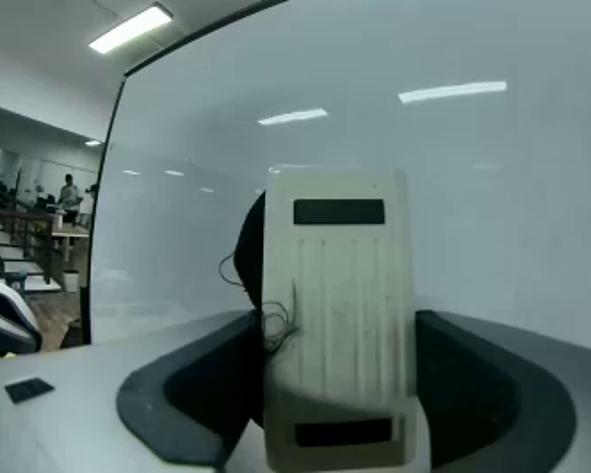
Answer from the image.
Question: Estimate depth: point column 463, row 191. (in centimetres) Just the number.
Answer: 20.0

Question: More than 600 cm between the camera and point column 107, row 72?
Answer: No.

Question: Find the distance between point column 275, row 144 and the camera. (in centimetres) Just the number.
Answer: 31.1

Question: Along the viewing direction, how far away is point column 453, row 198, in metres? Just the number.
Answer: 0.205

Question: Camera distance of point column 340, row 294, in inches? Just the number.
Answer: 3.4

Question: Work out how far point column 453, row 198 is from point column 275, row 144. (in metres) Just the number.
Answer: 0.209

